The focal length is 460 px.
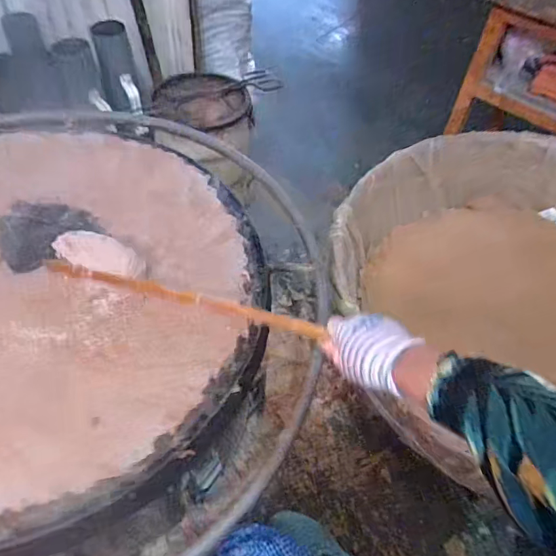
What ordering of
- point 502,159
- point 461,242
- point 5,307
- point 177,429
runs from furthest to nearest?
point 461,242
point 502,159
point 5,307
point 177,429

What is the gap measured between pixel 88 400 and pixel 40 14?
1475mm

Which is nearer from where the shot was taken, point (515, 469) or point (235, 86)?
point (515, 469)

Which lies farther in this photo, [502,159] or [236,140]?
[236,140]

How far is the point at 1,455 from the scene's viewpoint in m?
0.448

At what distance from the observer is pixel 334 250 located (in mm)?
768

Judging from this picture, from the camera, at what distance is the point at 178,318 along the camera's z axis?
0.565 m

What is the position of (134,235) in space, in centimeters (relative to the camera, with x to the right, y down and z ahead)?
(-20.6, -5.9, 65.1)

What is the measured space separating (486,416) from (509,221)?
801 millimetres

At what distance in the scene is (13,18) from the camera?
4.914 ft

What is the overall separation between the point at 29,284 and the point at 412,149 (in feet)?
2.380

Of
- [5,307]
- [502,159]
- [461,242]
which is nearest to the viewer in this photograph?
[5,307]

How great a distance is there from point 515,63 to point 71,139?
38.77 inches

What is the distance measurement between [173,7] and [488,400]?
145.4cm

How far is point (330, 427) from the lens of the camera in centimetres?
104.4

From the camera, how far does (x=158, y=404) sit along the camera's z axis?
1.629 feet

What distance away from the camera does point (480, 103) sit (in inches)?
45.35

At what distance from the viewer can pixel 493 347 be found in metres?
1.131

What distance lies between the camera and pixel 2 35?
1.516 meters

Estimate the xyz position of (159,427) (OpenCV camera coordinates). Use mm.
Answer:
(-128, 161, 478)

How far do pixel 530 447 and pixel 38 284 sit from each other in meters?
0.565

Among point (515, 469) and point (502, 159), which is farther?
point (502, 159)

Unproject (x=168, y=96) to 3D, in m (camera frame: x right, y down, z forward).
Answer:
(-0.280, -0.456, 1.186)
